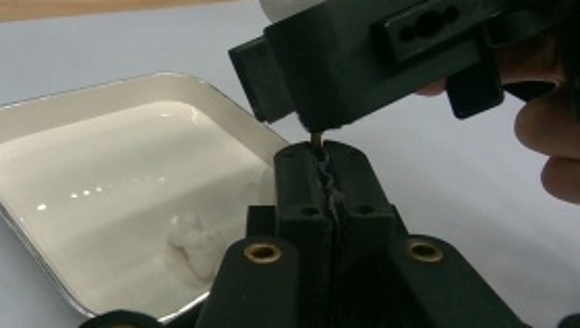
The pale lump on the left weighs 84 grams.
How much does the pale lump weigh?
The pale lump weighs 84 grams.
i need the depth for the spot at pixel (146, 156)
~25.4 cm
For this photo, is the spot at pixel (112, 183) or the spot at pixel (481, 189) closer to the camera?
the spot at pixel (112, 183)
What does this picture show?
A black gripper points at a black device held by a person's fingers, with a shiny white tray holding a pale lump on the left.
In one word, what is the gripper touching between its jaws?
Device
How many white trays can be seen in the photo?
There is one white tray.
